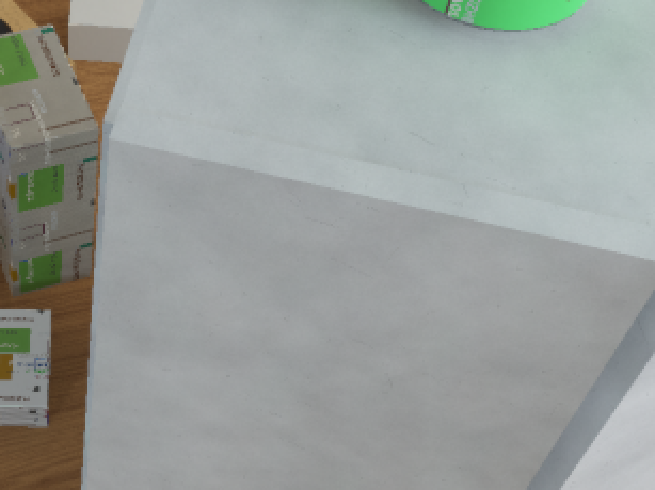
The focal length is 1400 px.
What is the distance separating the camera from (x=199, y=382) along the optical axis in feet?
1.72

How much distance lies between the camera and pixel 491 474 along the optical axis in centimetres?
54.3

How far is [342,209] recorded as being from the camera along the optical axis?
42.8 cm

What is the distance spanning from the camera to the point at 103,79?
41.68 inches

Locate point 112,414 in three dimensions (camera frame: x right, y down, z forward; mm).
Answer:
(-86, 68, 555)

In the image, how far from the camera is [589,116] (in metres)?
0.46

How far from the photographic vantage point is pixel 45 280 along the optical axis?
93.3 centimetres

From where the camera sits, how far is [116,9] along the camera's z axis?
105.0 centimetres

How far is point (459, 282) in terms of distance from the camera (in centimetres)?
44.8

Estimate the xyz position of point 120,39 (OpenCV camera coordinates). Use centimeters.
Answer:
(-15.7, -15.7, 105.0)

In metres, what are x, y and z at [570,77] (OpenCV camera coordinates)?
(0.079, -0.055, 0.464)

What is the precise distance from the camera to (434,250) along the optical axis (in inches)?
17.21
